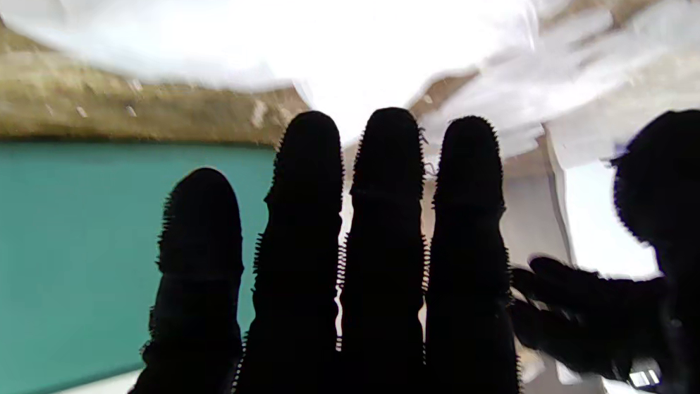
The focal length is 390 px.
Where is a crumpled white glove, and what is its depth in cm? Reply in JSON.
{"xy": [286, 18], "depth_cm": 15.7}
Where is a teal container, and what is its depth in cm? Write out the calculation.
Position in the image: (75, 259)
Edge pixels: (104, 143), (104, 377)
Apparent size = 377 - 143 = 234 px
Actual size ≈ 14.2 cm
Depth = focal length * actual size / apparent size = 390 * 14.2 / 234 = 23.7 cm
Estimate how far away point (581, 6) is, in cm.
18.5
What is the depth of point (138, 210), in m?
0.25
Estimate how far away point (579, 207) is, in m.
1.15
